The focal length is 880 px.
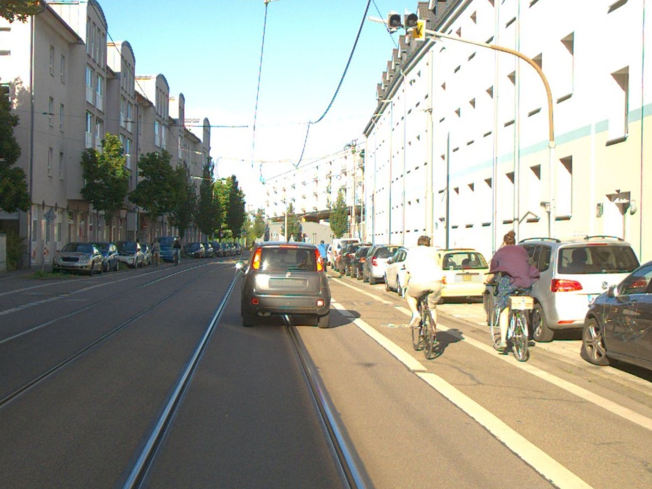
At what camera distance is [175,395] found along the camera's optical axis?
28.8 feet

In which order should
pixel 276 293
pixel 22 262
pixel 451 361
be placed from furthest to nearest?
pixel 22 262 → pixel 276 293 → pixel 451 361

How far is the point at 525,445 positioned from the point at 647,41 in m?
14.0

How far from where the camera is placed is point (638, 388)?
10.3 m

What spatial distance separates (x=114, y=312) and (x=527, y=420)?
12.4m

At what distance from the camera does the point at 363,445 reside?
22.3ft

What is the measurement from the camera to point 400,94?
51966 mm

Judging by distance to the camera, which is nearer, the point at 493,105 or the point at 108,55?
the point at 493,105

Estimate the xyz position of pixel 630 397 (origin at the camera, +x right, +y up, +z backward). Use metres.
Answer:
(3.32, -1.59, -9.79)

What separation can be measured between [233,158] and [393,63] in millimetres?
12949

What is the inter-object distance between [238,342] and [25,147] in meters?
33.9

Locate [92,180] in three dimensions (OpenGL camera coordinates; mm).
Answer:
(-13723, 3602, -50790)

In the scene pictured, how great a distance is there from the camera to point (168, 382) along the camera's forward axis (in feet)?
31.3

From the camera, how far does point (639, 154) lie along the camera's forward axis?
19.4 meters

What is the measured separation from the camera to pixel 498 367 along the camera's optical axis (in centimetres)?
1182

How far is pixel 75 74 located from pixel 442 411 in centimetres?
4764

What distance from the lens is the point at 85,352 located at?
39.6ft

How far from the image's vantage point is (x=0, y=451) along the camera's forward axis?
6.31 metres

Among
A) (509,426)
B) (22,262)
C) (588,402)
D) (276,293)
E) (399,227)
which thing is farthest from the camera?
(399,227)

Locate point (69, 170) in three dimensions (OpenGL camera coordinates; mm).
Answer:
(-15341, 4199, -51739)

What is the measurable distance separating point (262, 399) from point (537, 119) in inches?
762

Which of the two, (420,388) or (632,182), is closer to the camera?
(420,388)

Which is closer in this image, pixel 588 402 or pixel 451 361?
pixel 588 402
